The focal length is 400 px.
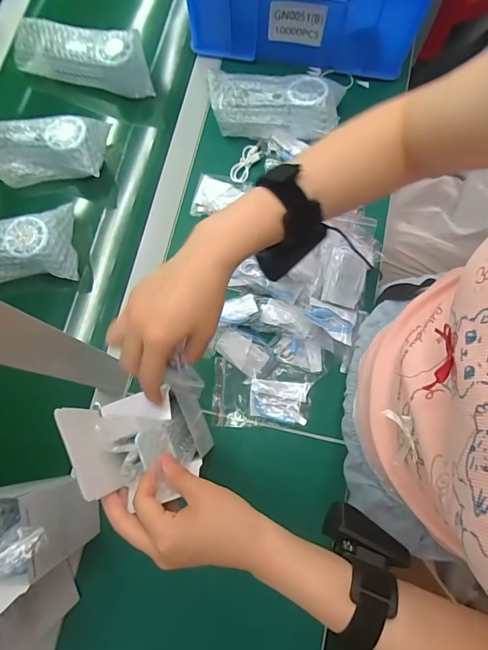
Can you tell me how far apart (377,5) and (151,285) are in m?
0.51

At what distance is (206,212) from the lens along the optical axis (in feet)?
1.88

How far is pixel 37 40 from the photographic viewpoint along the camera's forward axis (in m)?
0.60

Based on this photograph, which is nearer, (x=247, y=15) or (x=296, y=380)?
(x=296, y=380)

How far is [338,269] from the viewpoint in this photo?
523mm

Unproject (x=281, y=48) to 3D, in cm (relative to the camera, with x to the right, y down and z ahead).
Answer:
(5.8, -42.4, 61.5)

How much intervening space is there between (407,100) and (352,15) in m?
0.35

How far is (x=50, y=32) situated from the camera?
59.1 centimetres

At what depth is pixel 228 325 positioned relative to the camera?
1.718 ft

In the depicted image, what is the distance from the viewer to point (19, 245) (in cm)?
50.9

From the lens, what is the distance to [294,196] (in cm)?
30.7

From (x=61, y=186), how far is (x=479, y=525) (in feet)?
2.15

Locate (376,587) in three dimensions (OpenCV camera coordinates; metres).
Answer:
(0.097, 0.192, 0.294)

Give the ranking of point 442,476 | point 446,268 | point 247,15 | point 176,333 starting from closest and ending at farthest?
point 442,476 < point 176,333 < point 247,15 < point 446,268

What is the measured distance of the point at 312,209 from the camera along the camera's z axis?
31.6cm

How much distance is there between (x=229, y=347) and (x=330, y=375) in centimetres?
13.5

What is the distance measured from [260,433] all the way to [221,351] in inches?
4.57

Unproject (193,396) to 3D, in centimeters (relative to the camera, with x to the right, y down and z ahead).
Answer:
(-6.5, 9.3, 51.7)

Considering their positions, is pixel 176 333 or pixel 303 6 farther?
pixel 303 6

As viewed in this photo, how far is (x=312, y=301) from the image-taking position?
523mm

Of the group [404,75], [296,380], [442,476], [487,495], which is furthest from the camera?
[404,75]

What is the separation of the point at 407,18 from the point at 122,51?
395 millimetres
